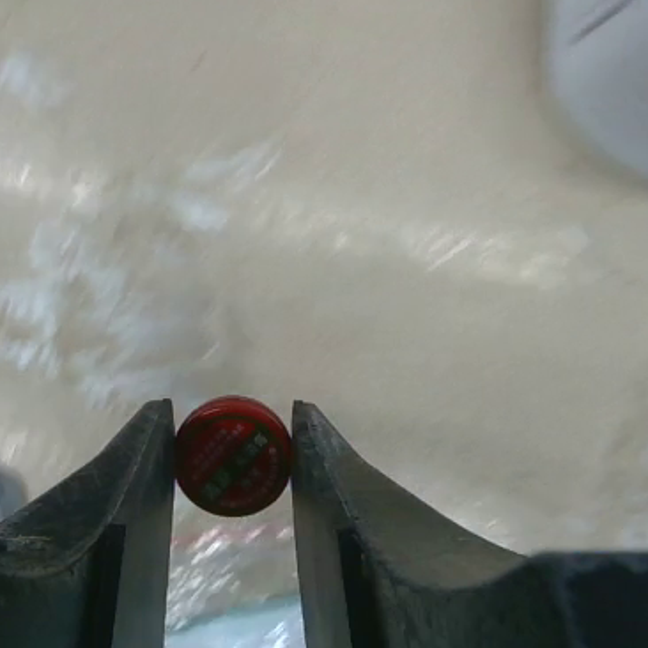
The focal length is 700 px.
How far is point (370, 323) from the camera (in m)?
0.236
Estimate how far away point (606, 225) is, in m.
0.232
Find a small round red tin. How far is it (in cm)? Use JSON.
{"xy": [232, 454], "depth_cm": 13.5}
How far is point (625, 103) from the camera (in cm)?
19.3
